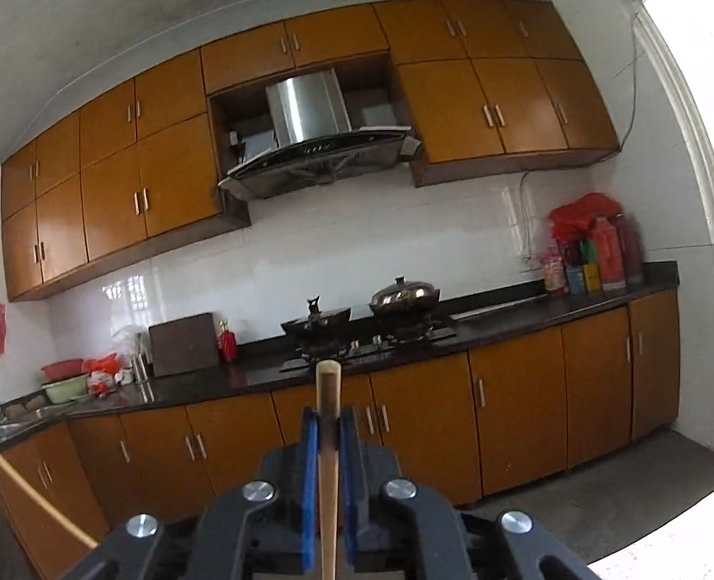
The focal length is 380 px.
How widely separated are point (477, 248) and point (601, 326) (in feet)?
2.550

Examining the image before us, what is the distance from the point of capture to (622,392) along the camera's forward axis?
1.314 meters

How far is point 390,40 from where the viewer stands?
4.987 feet

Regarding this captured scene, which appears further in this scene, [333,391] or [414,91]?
[414,91]

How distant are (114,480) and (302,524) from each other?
1938mm

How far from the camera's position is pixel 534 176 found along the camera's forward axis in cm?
188.8

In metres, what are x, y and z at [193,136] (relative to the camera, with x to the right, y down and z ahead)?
(-0.741, -0.737, 1.537)

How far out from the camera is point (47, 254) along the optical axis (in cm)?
156.7

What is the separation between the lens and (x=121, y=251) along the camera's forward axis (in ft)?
5.203

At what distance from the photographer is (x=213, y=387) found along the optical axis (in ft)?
4.590

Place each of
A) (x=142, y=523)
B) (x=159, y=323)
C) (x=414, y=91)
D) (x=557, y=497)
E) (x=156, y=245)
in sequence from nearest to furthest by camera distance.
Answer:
(x=142, y=523), (x=557, y=497), (x=414, y=91), (x=156, y=245), (x=159, y=323)

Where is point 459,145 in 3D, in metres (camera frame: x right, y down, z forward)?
(0.452, -0.638, 1.525)

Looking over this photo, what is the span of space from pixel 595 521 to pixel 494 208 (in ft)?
5.150

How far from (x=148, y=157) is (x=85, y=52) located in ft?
2.971

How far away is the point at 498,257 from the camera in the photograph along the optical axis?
6.204 feet

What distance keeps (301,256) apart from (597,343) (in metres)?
1.458

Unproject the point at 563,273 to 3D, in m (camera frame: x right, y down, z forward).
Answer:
(1.083, -0.106, 1.760)

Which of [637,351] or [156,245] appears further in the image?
[156,245]

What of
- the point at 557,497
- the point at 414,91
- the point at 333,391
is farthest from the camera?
the point at 414,91

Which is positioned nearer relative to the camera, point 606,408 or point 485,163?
point 606,408

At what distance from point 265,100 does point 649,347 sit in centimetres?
220.6

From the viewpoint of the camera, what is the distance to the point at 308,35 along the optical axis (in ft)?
5.002

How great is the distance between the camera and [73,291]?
1960 mm
